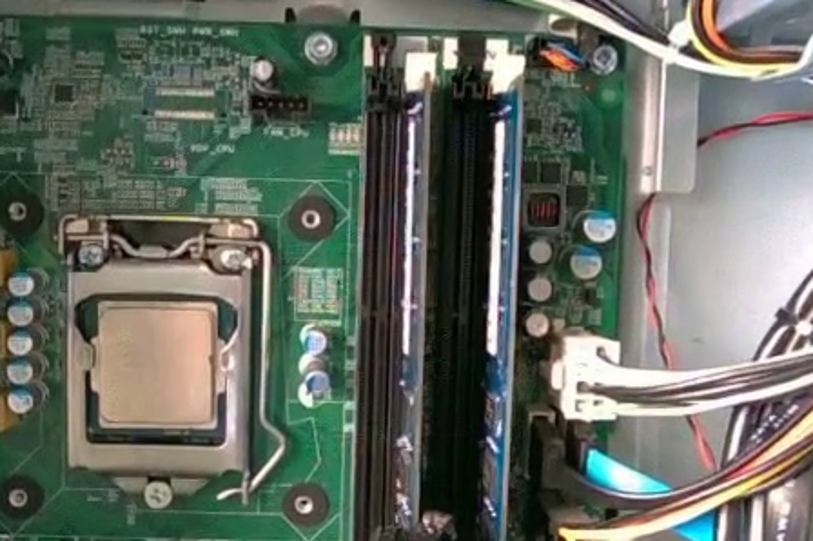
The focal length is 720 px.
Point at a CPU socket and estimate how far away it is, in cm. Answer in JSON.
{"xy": [166, 305], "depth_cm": 18.1}
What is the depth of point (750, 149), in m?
0.20
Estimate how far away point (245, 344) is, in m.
0.18
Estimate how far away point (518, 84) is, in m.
0.16
